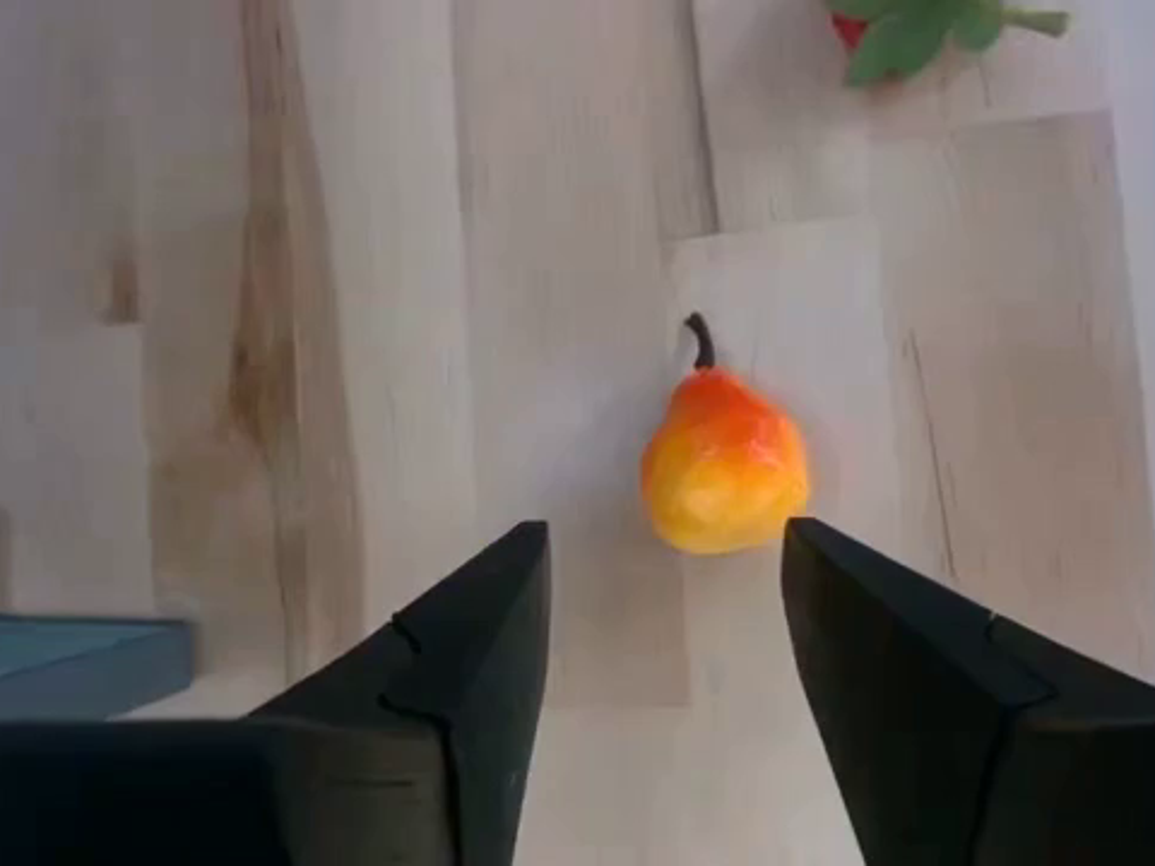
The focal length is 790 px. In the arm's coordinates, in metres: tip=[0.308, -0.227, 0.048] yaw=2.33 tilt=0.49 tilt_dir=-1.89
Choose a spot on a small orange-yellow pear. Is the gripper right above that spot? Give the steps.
Small orange-yellow pear: pixel (723, 465)
Where the gripper would land: (714, 547)
Offset right in the picture ≈ 0.002 m
Offset up in the picture ≈ 0.014 m
Picture right, in the arm's axes = (cos(yaw), sin(yaw)) = (cos(2.33), sin(2.33)) = (-0.688, 0.725)
Picture up, in the arm's axes = (-sin(yaw), cos(yaw)) = (-0.725, -0.688)
Move = offset right × picture right + offset up × picture up = 0.002 × (-0.688, 0.725) + 0.014 × (-0.725, -0.688) = (-0.012, -0.008) m
Goal = tip + move = (0.308, -0.227) + (-0.012, -0.008) = (0.296, -0.235) m
Distance to move = √((-0.012)² + (-0.008)²) = 0.014 m
Lined up (within 0.02 m)? 0.014 < 0.02, so yes
